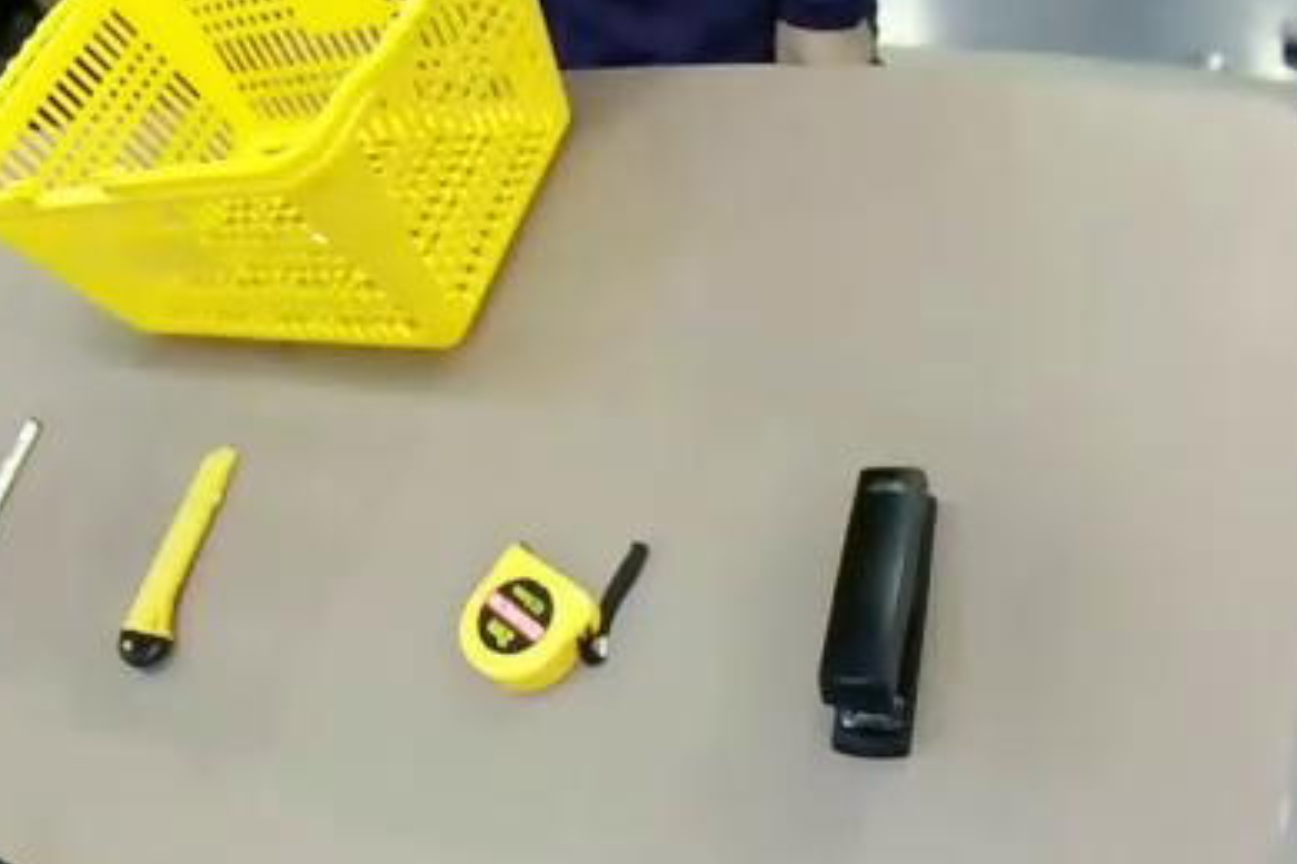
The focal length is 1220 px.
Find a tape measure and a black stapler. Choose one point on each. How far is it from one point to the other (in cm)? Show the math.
Tape measure: at (528, 625), depth ≈ 48.5 cm
Black stapler: at (885, 575), depth ≈ 40.0 cm
Difference in the image plane ≈ 12.2 cm
Depth difference = 48.5 - 40.0 = 8.5 cm
Distance = sqrt(difference in the image plane^2 + depth difference^2) = sqrt(12.2^2 + 8.5^2) = 14.9 cm
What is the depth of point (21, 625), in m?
0.710
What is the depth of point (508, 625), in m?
0.490
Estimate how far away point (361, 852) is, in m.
0.528
